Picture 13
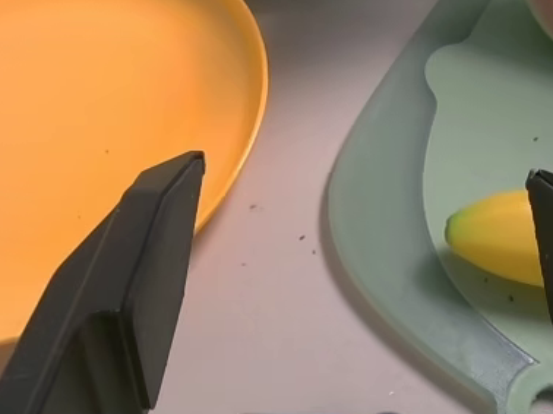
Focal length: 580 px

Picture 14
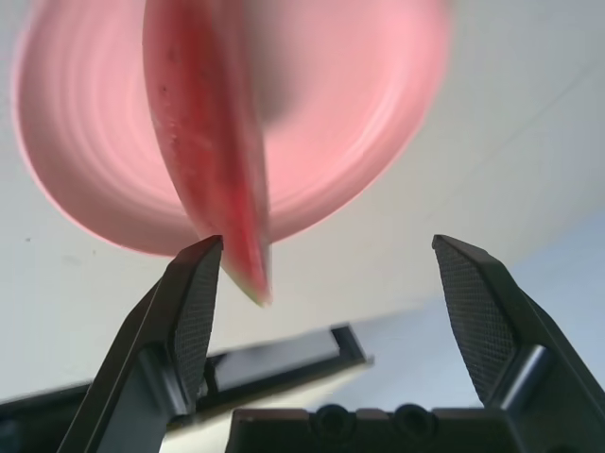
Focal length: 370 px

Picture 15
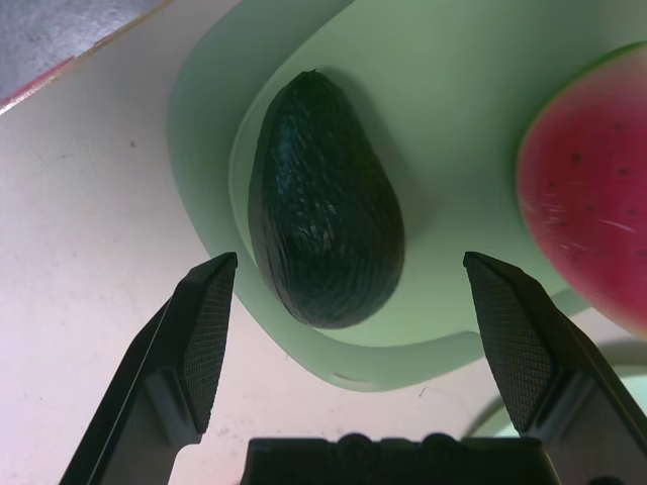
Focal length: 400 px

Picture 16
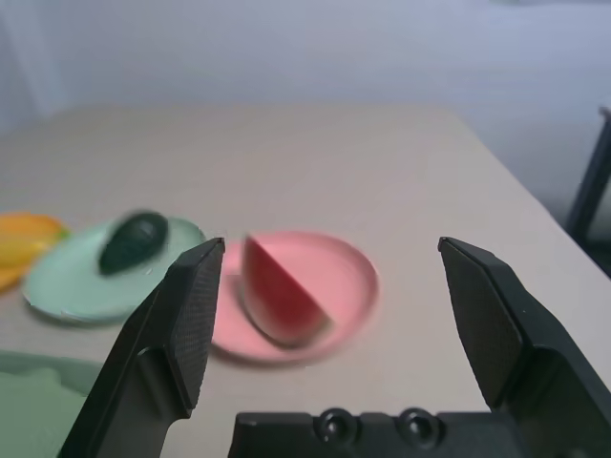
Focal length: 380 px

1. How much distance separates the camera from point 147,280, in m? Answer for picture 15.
0.185 m
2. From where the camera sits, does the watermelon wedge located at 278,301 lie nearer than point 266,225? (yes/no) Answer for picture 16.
Yes
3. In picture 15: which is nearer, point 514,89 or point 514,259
Point 514,89
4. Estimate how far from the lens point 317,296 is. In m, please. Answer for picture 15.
0.146 m
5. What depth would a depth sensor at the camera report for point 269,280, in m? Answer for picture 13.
0.209 m
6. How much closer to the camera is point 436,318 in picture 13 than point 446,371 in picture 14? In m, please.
0.687 m
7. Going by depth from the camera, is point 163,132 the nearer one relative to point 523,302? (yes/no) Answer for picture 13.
No
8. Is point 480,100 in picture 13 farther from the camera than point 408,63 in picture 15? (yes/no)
Yes
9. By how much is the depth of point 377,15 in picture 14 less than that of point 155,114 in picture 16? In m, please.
0.853 m
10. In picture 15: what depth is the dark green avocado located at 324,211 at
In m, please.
0.137 m
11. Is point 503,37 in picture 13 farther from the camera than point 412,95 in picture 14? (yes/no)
Yes
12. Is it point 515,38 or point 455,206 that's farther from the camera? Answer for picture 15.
Point 455,206
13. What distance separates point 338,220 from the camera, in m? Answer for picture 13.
0.216 m
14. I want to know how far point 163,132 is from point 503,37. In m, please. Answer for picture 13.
0.157 m
